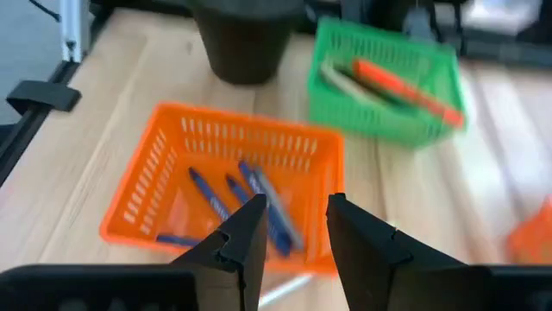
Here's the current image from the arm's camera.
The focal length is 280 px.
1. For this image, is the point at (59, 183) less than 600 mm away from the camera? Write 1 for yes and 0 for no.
1
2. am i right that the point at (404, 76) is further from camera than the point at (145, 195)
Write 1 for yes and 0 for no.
1
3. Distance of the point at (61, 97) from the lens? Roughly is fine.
approximately 272 mm
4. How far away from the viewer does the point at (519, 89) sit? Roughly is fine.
approximately 379 mm
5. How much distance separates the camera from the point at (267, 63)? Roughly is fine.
approximately 291 mm
